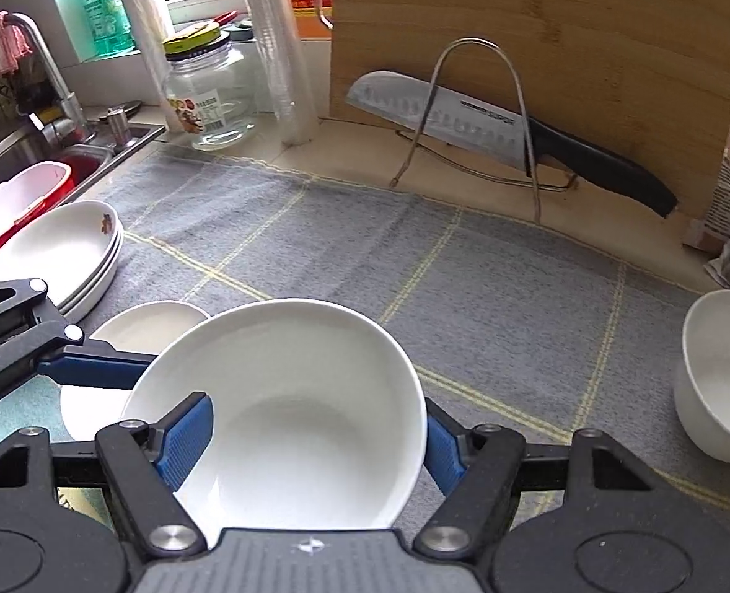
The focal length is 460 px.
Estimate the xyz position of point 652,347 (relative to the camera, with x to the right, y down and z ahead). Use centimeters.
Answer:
(19.9, 3.4, 27.1)

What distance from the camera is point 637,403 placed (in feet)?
0.81

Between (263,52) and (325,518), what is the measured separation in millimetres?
457

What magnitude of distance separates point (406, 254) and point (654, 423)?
221 mm

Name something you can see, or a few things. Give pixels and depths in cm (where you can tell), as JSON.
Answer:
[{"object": "grey mat", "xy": [451, 269], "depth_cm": 34.3}, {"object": "white bowl", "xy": [289, 406], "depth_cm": 15.6}, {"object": "shallow white dish", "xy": [141, 331], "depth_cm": 32.3}, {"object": "sink", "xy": [17, 163]}]

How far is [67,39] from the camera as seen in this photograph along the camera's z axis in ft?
2.23

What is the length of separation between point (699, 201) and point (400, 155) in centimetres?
29.5

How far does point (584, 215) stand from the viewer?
366mm

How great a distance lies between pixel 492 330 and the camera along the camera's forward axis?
30.0cm

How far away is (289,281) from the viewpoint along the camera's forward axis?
0.35 m

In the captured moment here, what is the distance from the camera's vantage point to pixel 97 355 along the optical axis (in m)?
0.15

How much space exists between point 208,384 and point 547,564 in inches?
5.11

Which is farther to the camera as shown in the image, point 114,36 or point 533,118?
point 114,36

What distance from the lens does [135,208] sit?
0.46 m

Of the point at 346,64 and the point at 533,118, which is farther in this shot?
the point at 346,64

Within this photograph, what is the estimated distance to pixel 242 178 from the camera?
0.46m

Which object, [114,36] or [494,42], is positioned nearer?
[494,42]

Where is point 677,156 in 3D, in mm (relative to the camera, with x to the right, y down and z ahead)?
(234, -101, 272)
